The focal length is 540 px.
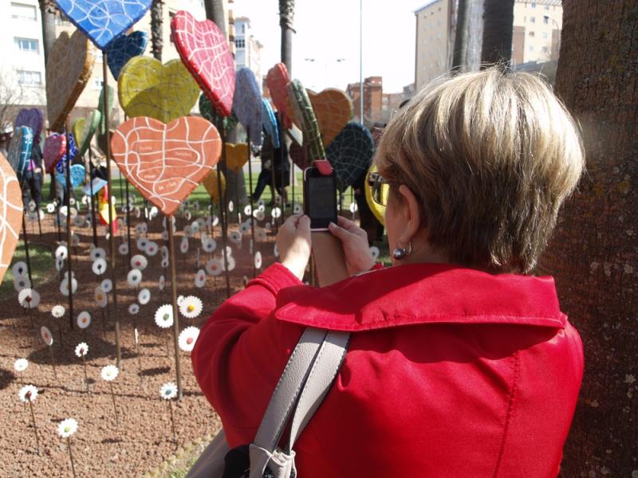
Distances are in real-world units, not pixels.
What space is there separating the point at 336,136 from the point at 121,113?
20603 millimetres

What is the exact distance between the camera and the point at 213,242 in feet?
15.1

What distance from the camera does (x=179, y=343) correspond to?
268cm

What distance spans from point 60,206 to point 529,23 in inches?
2501

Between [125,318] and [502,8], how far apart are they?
16.5 feet

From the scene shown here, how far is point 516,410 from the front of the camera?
0.82 m

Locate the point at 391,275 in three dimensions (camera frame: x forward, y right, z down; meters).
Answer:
(0.84, 0.11, 0.06)

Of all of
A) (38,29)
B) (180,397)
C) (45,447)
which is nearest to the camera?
(45,447)

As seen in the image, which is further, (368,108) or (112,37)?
(368,108)

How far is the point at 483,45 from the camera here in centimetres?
614

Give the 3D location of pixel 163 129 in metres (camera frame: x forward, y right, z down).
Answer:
(2.80, -0.80, -0.57)

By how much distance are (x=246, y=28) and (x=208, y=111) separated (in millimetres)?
60110

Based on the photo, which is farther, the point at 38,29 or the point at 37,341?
the point at 38,29

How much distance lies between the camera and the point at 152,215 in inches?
251

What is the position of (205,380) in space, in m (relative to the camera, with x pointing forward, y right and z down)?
(0.94, -0.20, 0.24)

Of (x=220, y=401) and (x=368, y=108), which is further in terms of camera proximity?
(x=368, y=108)

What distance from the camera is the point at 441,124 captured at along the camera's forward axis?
833mm

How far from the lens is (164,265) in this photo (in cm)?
441

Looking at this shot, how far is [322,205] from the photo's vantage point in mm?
1346

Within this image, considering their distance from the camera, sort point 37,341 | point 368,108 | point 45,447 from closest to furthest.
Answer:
point 45,447 < point 37,341 < point 368,108

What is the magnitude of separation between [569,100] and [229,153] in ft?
19.9

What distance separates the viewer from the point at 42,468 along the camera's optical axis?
2379 mm

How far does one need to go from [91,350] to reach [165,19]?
35.8 m
